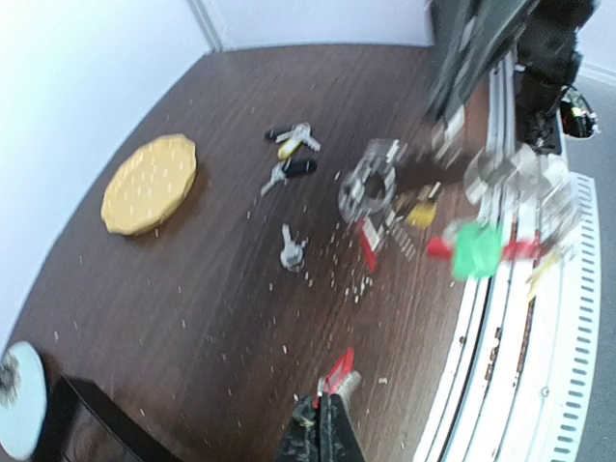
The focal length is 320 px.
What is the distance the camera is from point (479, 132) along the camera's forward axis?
0.40m

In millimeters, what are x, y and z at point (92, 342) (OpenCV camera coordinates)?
(-310, 156, 376)

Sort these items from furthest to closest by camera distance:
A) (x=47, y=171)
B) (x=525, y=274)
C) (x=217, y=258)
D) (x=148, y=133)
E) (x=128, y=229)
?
1. (x=148, y=133)
2. (x=47, y=171)
3. (x=128, y=229)
4. (x=217, y=258)
5. (x=525, y=274)

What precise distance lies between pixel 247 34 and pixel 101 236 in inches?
24.40

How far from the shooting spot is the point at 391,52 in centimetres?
54.9

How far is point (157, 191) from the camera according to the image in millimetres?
481

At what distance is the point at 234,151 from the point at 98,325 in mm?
335

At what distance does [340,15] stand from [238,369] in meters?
0.69

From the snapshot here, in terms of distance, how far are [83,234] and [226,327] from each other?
378 millimetres

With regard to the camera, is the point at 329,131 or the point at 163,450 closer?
the point at 163,450

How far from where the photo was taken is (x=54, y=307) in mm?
433

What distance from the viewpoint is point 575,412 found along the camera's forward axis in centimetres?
19.6

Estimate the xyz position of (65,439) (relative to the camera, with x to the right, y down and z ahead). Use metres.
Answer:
(-0.322, 0.268, 0.282)

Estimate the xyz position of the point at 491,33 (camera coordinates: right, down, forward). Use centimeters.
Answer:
(6.1, -6.7, 8.4)

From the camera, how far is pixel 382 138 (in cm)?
42.7

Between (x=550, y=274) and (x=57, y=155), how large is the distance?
0.81 metres

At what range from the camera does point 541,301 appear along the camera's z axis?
10.37 inches

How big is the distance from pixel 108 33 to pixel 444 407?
2.777 ft

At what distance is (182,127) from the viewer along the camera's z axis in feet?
1.90

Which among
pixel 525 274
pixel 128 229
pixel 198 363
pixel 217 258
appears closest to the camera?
pixel 525 274

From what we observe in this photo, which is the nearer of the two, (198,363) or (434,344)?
(434,344)

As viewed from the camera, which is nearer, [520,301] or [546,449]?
[546,449]

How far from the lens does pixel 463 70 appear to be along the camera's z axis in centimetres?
9.3
